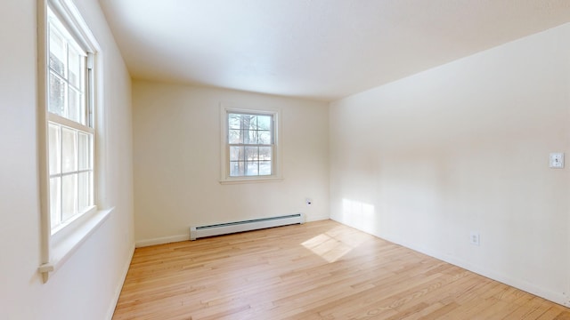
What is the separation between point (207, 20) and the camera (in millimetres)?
1963

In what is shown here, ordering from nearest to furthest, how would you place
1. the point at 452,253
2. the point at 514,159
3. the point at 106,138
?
the point at 106,138 → the point at 514,159 → the point at 452,253

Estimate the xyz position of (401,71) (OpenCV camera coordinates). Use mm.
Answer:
(1423, -1085, 3104)

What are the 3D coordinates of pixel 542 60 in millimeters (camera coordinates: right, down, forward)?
(2193, -844, 2156)

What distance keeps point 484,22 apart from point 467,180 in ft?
4.97

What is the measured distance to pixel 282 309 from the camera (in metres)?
2.03

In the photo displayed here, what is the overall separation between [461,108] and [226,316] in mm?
3021

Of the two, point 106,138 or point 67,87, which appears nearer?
point 67,87

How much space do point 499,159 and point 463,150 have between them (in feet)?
1.08

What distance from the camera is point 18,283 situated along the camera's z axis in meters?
0.79

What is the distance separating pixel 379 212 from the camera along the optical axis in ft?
12.3

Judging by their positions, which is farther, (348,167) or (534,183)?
(348,167)

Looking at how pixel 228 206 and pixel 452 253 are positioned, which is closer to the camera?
pixel 452 253

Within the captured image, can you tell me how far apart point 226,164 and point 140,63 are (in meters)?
1.76

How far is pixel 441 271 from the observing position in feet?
8.71

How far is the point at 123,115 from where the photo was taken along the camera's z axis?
2703 mm

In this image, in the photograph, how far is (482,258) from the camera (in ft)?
8.45

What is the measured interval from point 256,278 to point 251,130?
7.86ft

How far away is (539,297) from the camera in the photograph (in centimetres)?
216

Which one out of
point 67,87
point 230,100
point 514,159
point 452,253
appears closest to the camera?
point 67,87

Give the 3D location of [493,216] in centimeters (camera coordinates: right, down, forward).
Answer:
(205, 55, 248)

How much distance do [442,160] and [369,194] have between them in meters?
1.25

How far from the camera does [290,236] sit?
3.85 m
